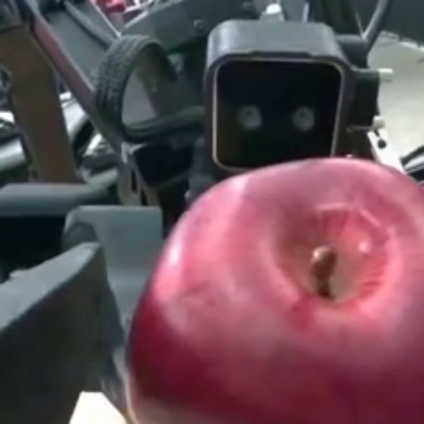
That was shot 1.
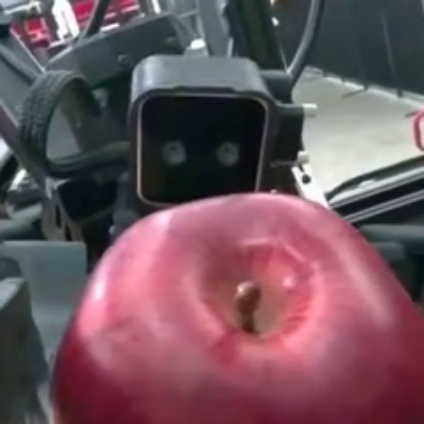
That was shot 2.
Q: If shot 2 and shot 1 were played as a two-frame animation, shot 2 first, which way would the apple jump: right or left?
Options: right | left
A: right
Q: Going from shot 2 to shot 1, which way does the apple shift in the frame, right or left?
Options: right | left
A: right
